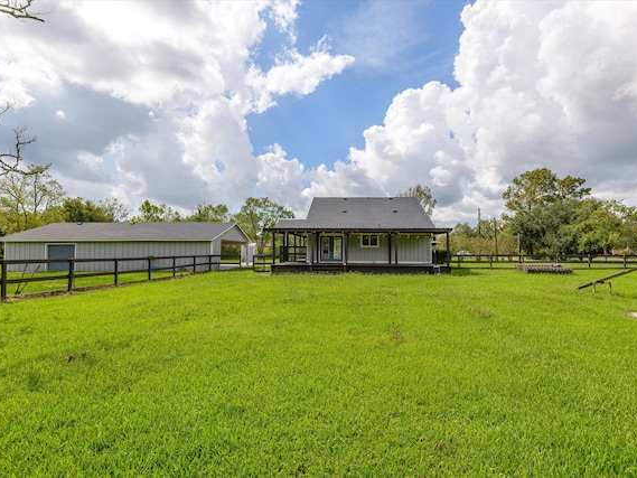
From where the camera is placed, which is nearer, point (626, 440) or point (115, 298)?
point (626, 440)

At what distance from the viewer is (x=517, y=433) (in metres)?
2.64

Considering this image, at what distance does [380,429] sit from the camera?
2718 millimetres

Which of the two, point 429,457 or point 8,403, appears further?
point 8,403

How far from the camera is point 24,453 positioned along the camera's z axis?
97.3 inches

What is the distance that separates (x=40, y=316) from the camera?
6537 millimetres

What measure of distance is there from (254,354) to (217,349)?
1.97 feet

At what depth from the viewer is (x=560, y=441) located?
2547 mm

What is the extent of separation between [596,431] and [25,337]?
7.60m

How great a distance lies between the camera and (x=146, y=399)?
3.26 m

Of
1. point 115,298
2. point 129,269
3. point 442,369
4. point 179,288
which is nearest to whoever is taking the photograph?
point 442,369

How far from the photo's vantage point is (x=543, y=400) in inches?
126

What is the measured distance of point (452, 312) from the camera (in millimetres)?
6857

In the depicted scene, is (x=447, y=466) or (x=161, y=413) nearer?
(x=447, y=466)

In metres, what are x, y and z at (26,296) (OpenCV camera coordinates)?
(-8.15, 1.60, 8.91)

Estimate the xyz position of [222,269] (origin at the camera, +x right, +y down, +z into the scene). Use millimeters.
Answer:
(-6834, 2178, 22324)

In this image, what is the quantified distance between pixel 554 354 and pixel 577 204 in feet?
127

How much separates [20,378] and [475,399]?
16.8ft

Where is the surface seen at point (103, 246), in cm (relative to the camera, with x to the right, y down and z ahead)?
(-1494, 57, 2207)

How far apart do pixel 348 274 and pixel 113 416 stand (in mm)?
12946

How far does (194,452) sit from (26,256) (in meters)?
27.6

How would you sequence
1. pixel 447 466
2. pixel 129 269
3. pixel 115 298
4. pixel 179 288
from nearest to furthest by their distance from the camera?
1. pixel 447 466
2. pixel 115 298
3. pixel 179 288
4. pixel 129 269

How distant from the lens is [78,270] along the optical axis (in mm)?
22062
